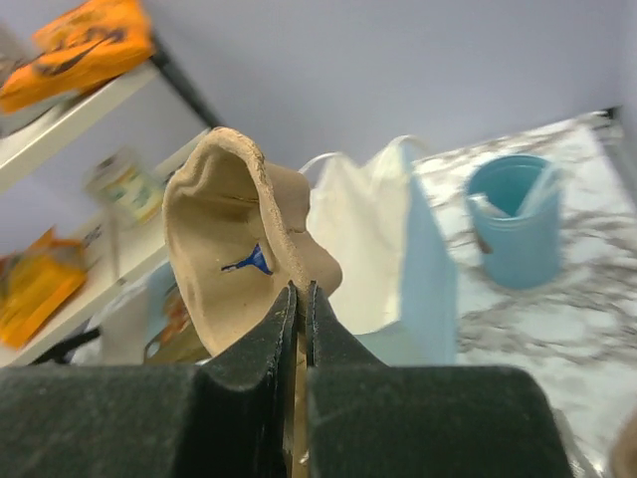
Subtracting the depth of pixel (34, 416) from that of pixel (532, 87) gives 61.7 cm.
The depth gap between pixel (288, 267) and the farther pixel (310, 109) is 58.7 cm.
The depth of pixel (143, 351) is 74.3 cm.
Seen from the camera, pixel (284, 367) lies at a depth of 7.8 cm.
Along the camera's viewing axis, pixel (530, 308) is 51.9 cm out.
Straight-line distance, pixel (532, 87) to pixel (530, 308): 37.9 cm.
